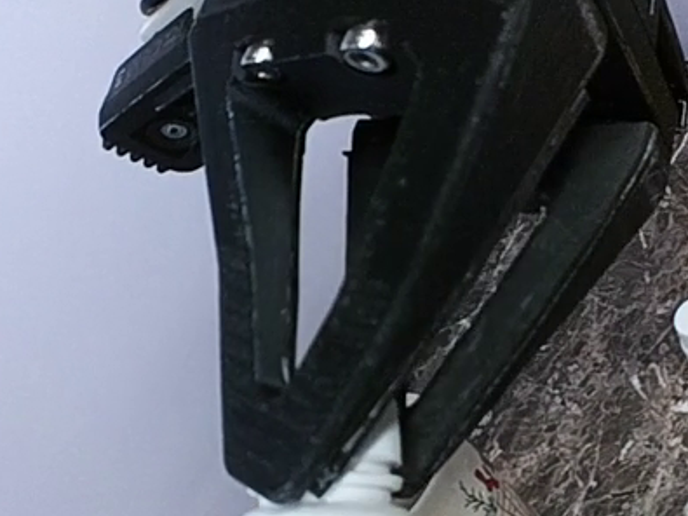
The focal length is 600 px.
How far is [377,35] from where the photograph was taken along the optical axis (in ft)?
0.223

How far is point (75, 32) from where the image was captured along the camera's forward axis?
18.82 inches

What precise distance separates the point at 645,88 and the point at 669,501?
0.316 m

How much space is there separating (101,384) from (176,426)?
0.086m

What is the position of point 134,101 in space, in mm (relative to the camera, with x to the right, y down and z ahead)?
(-54, -41, 146)

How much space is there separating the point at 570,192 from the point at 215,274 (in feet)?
1.613

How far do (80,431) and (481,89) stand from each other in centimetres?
54.9

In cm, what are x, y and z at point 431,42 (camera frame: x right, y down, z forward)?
(1.0, -2.4, 6.2)

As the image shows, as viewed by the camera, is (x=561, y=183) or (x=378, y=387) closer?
(x=378, y=387)

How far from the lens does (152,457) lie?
0.541 meters

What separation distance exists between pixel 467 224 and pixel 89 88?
1.674 feet

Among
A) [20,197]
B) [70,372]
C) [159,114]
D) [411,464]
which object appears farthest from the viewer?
[70,372]

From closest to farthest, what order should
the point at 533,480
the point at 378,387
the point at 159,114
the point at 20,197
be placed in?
the point at 378,387 < the point at 159,114 < the point at 533,480 < the point at 20,197

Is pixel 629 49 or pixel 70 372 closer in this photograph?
pixel 629 49

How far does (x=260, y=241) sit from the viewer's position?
86mm

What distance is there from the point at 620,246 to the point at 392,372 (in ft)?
0.166

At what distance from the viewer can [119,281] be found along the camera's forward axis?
518 mm

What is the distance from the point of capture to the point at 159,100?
0.145 meters

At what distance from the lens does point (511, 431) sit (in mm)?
431

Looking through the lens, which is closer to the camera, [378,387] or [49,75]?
[378,387]

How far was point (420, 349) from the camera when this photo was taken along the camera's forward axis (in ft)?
0.232

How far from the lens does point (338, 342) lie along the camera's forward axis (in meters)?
0.073

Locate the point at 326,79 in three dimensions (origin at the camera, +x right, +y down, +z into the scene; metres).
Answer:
(-0.002, -0.025, 0.081)
